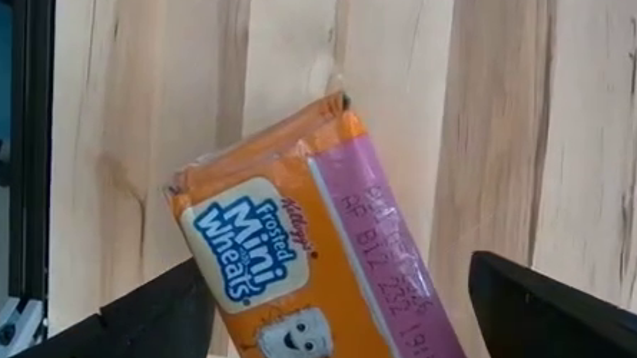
How far off is pixel column 584, row 304 from pixel column 158, row 80 in centimetres?

About 19.7cm

Which has the larger distance to the camera, pixel column 558, row 113 or pixel column 623, row 314?

Pixel column 558, row 113

Which is more close to camera, pixel column 548, row 133 or pixel column 324, row 172?

Pixel column 324, row 172

Roughly how far is pixel column 548, row 133 from pixel column 623, row 314 in the actual scene in centimetres?

About 14.6cm

what depth is pixel column 158, row 80 at
Give it in centimetres.

About 21.8cm

How far from the camera would you say pixel column 629, row 208 is in centimetres?

About 19.9cm

